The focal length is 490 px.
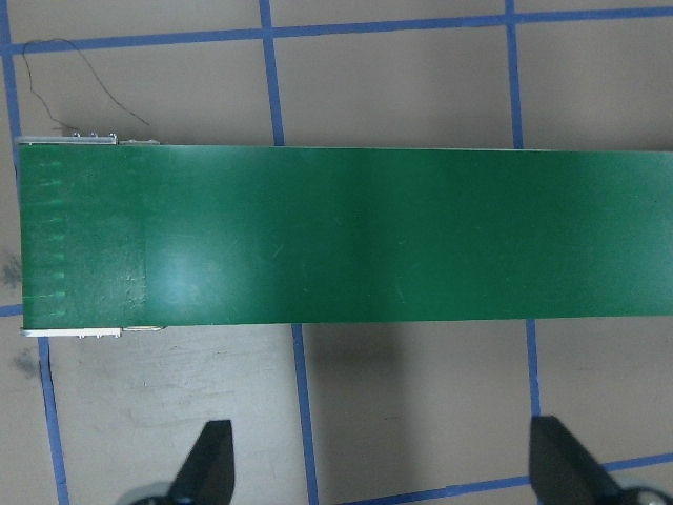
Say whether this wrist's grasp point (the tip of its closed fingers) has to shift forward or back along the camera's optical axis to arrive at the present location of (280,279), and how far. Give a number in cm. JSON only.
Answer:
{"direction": "forward", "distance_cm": 25.7}

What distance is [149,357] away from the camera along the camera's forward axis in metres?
0.48

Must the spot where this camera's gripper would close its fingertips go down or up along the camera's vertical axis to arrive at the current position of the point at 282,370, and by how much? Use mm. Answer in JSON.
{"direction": "down", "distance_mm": 62}

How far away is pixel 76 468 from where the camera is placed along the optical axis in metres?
0.48

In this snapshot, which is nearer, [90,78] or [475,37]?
[90,78]

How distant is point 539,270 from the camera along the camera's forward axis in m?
0.44

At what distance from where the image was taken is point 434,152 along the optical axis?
1.404 ft

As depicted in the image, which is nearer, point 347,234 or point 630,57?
point 347,234

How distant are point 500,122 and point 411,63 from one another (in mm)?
109

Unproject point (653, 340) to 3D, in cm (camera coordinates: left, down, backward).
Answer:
(-34.0, 9.7, -52.8)

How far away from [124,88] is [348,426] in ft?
1.31

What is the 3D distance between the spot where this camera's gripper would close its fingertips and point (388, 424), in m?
0.37

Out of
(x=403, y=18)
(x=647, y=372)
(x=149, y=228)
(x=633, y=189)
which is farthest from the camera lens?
(x=647, y=372)

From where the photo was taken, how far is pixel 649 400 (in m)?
0.53

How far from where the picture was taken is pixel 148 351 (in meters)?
0.48

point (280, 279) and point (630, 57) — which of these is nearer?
point (280, 279)

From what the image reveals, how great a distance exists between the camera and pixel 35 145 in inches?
15.49

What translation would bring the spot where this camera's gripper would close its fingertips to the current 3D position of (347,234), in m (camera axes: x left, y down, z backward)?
(0.006, -0.074, -0.262)

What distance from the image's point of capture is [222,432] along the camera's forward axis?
136 mm

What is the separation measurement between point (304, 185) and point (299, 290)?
0.09 meters

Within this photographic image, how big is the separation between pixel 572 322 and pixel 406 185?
0.25 m

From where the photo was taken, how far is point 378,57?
0.49m

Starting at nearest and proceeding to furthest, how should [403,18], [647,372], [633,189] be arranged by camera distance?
1. [633,189]
2. [403,18]
3. [647,372]

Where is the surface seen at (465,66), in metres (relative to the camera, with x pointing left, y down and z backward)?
(-0.126, -0.188, -0.495)

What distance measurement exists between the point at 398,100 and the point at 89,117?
0.982 ft

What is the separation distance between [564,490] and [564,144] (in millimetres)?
458

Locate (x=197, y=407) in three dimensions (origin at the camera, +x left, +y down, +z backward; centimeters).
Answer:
(14.4, 15.6, -48.5)
